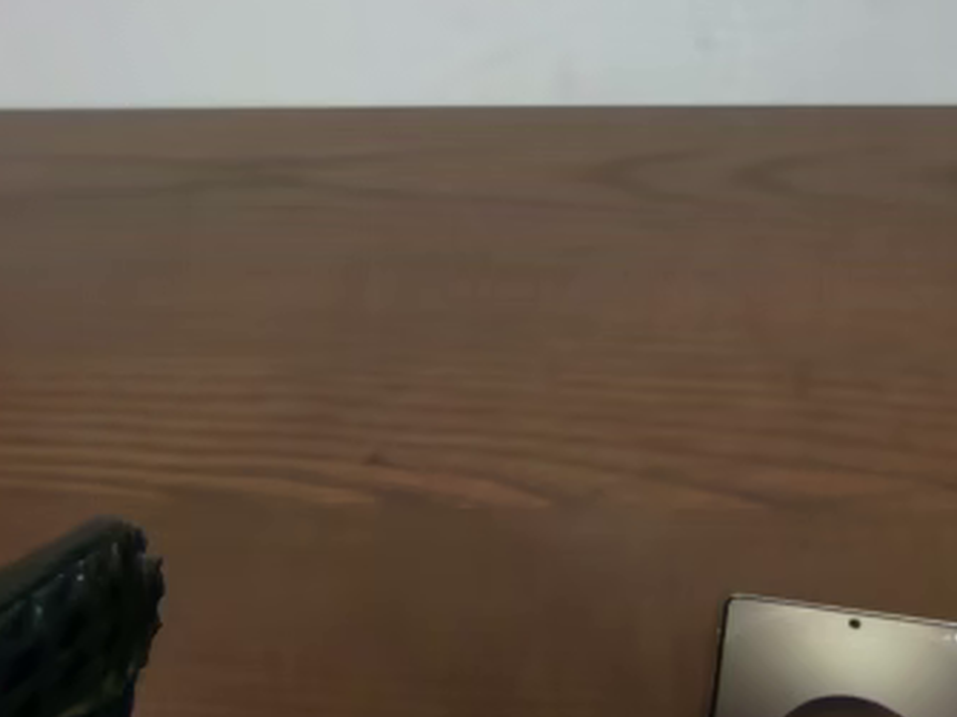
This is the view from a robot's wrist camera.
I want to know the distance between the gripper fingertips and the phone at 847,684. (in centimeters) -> 19.1
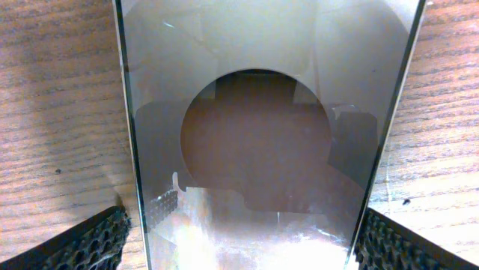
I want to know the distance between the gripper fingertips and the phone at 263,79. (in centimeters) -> 5.5
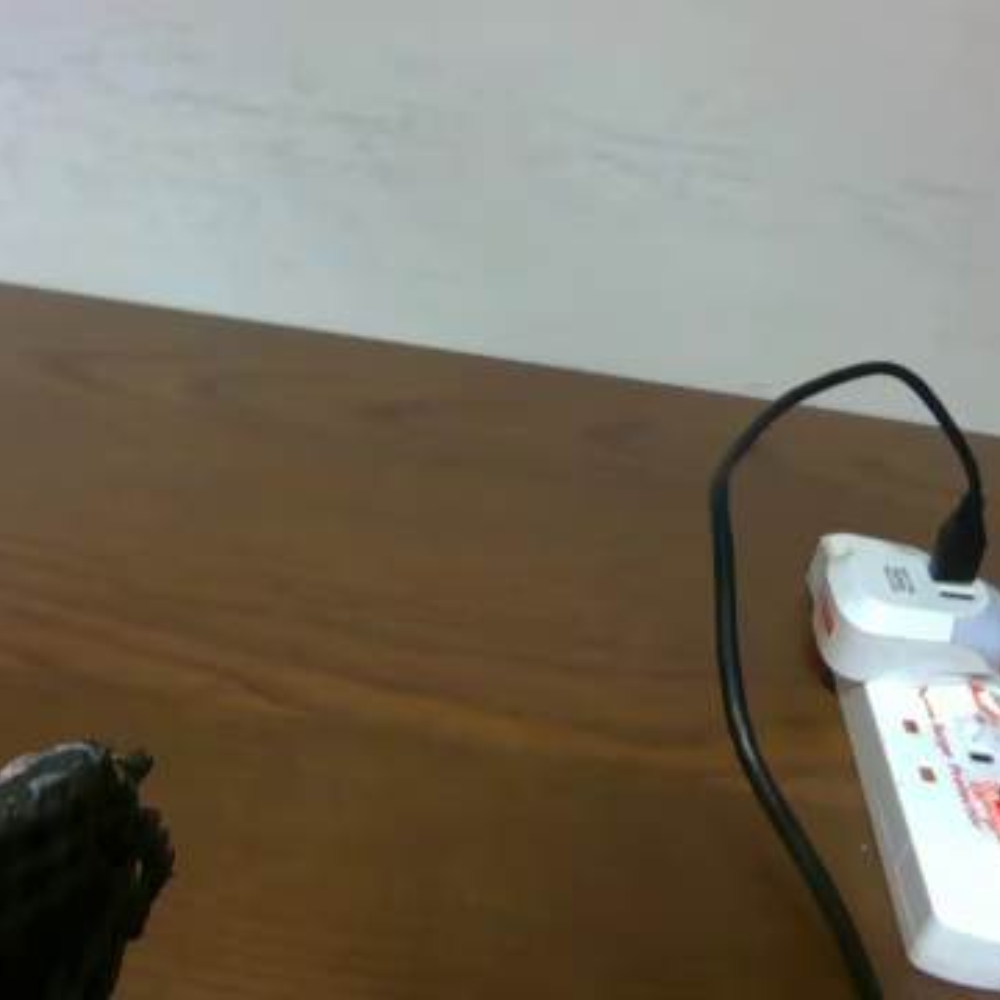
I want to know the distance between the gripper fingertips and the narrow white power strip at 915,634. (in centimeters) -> 28.1
